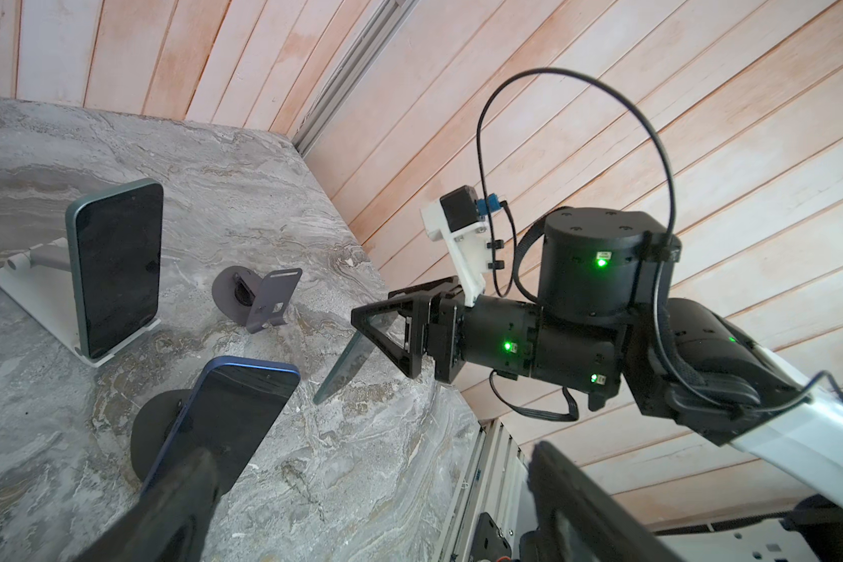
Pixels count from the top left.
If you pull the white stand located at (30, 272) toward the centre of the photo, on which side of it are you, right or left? right
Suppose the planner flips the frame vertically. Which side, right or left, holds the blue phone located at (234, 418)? left
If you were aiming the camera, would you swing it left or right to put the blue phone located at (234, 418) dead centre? left
